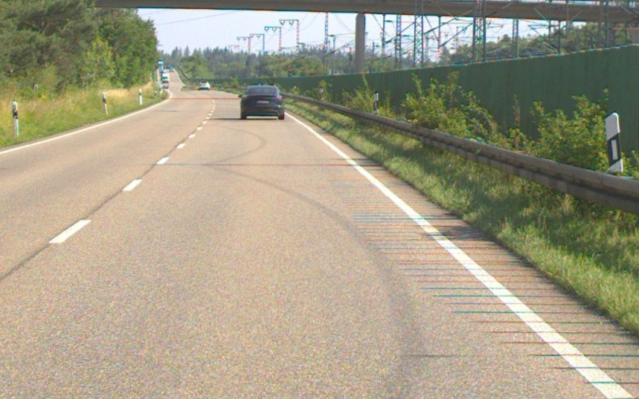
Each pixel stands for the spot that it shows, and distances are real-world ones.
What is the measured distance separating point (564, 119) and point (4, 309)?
12.8m

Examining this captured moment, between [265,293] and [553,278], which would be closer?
[265,293]

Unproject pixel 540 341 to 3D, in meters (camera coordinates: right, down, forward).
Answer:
(1.31, 0.84, 15.17)

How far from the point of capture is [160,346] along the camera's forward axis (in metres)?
14.7

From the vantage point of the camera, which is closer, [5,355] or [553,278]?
[5,355]

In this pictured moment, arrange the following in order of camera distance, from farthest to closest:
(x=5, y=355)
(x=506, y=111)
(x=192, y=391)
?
(x=506, y=111), (x=5, y=355), (x=192, y=391)

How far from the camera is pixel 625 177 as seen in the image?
23728mm

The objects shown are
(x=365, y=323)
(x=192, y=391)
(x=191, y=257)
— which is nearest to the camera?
(x=192, y=391)

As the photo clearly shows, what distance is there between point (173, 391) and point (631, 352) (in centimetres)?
322

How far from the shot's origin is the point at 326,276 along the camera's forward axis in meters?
20.1

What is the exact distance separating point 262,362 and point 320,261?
298 inches

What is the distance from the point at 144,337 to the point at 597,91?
1415cm

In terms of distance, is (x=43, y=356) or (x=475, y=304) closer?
(x=43, y=356)

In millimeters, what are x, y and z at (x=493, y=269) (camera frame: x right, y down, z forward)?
(1402, 557, 20600)

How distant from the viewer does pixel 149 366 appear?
45.2ft

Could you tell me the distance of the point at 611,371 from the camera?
44.6 ft

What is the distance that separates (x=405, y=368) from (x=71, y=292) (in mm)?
5203

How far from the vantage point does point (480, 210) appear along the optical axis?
29654 mm

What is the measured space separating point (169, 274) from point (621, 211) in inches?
276

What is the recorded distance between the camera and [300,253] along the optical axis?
74.1 feet

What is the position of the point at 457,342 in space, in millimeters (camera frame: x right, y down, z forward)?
(813, 842, 15102)

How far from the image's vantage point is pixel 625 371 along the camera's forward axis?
1372 cm

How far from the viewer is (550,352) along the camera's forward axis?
571 inches
